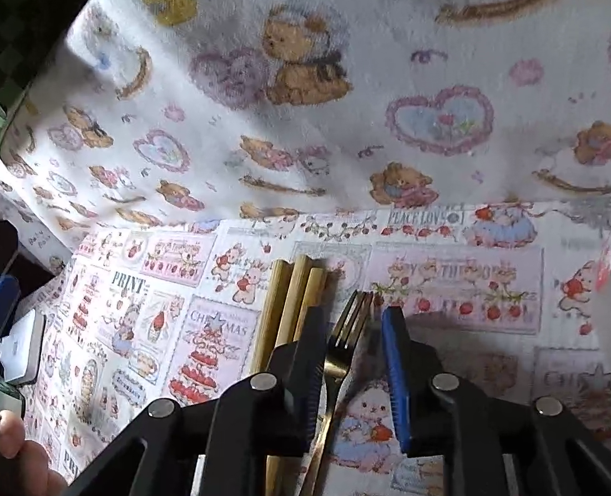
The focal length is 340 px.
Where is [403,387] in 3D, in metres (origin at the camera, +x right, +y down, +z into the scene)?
(0.023, 0.035, 0.077)

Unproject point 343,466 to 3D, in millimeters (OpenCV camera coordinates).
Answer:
(11, 82, 109)

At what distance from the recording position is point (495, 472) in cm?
4.6

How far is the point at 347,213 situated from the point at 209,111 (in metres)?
0.080

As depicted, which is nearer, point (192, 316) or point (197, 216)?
point (192, 316)

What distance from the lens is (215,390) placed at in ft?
0.498

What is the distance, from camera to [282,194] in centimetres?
16.4

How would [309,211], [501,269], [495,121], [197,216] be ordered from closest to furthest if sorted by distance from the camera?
[495,121], [501,269], [309,211], [197,216]

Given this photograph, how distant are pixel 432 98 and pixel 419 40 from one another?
0.84 inches

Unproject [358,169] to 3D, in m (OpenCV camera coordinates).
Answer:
(0.021, -0.031, 0.132)

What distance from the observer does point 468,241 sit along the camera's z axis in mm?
126

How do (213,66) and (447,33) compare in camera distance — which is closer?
(447,33)

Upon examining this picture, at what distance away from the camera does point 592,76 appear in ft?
0.200

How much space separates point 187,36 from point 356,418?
0.469ft

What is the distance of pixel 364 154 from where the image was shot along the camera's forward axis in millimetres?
123

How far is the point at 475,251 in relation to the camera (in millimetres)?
123

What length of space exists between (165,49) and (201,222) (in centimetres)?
13.3

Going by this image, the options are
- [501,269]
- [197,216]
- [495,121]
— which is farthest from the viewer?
[197,216]

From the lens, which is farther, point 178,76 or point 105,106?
point 105,106

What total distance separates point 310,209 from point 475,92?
100 millimetres

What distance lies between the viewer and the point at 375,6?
69 mm

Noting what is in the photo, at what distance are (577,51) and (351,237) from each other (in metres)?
0.120

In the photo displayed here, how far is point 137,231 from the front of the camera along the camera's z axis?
255 mm
